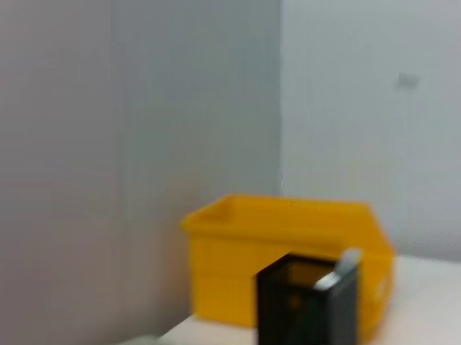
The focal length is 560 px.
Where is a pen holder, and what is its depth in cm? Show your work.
Location: (303, 317)
Edge pixels: (257, 308), (357, 308)
Apparent size = 357 − 257 = 100 px
Physical size ≈ 8.8 cm
Depth = focal length × physical size / apparent size = 560 × 8.8 / 100 = 49.3 cm
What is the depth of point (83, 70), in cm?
55.0
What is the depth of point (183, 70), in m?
0.693
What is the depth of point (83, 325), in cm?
56.4
